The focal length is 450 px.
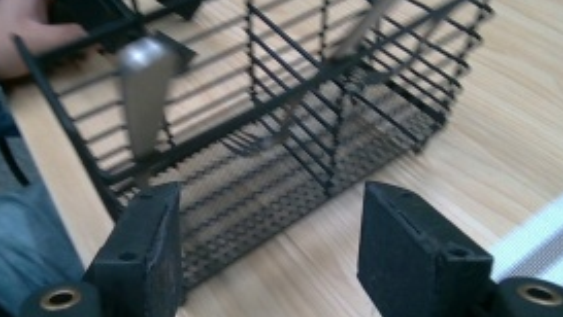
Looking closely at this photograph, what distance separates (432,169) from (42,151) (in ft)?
0.91

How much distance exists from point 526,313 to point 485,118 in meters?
0.29

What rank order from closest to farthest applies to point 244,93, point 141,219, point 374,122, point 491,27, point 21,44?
point 141,219 < point 21,44 < point 374,122 < point 244,93 < point 491,27

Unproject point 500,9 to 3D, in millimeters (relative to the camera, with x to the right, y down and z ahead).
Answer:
(189, -130, 419)

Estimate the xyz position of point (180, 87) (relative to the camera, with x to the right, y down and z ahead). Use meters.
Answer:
(-0.083, -0.058, 0.364)

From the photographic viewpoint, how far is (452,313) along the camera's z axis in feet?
0.24

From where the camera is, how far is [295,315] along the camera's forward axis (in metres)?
0.24

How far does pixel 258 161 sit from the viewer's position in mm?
309

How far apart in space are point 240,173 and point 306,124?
0.06 m

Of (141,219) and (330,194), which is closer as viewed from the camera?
(141,219)

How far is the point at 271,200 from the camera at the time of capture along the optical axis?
0.940ft

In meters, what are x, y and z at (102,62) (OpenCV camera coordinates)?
(-0.158, -0.085, 0.385)

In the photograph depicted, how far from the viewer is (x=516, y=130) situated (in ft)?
1.06

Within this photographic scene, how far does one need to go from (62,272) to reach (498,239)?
0.994 feet

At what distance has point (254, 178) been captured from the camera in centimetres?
29.9

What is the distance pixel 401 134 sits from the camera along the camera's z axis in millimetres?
322

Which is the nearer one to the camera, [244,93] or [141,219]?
[141,219]

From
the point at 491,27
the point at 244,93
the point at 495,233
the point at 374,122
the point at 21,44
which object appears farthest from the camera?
the point at 491,27

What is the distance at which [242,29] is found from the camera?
1.369 ft

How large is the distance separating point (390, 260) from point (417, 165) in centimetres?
22.7

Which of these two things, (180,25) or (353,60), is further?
(180,25)

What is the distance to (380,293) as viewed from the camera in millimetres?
93

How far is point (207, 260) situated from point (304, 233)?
2.37 inches
